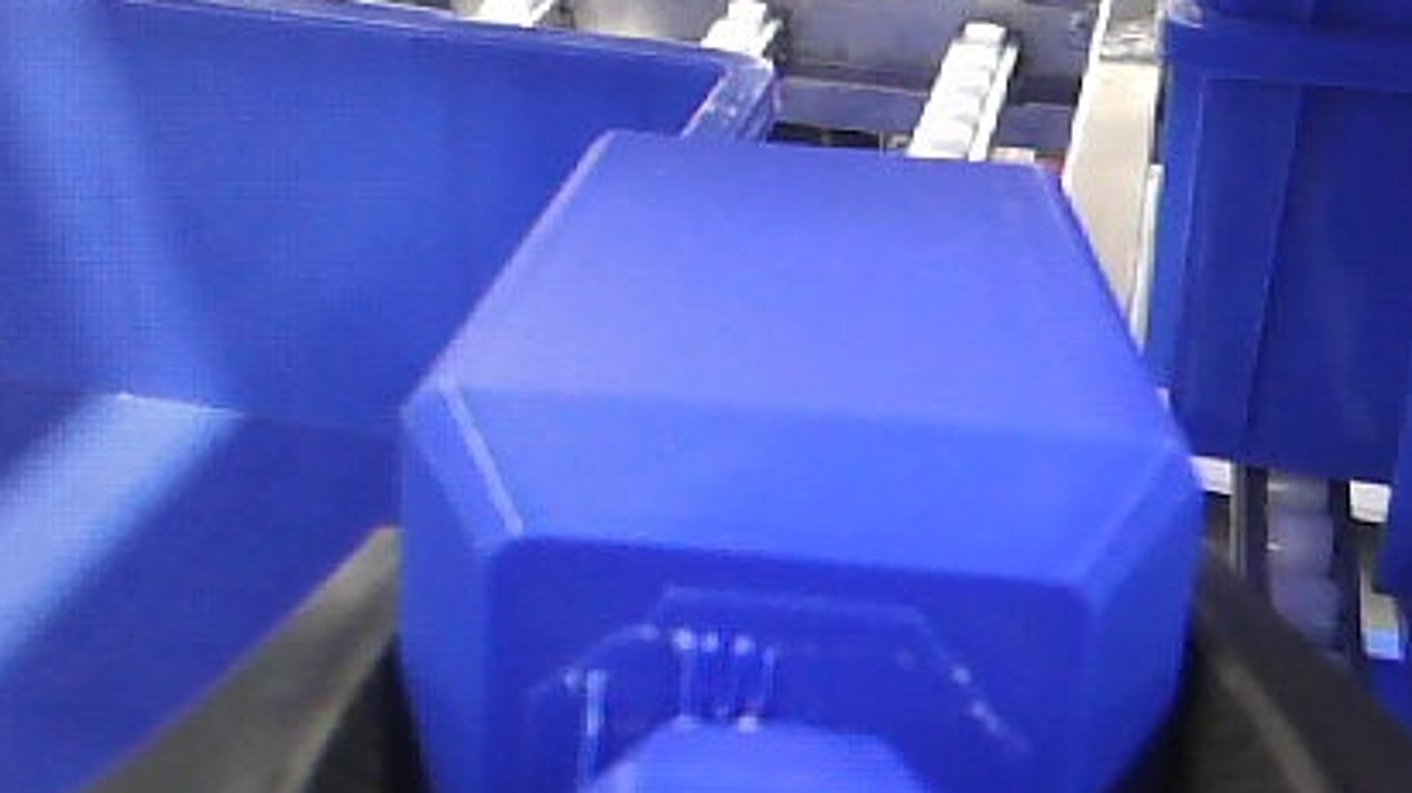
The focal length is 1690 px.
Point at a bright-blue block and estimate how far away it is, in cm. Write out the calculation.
Pixel: (805, 492)
Opposite edges: (407, 623), (1183, 623)
Size in the image = 1183 − 407 = 776 px
Real size ≈ 4.3 cm
Depth = focal length × real size / size in the image = 1690 × 4.3 / 776 = 9.4 cm
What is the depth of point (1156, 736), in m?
0.096
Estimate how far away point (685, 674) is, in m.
0.086
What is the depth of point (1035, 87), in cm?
105.6
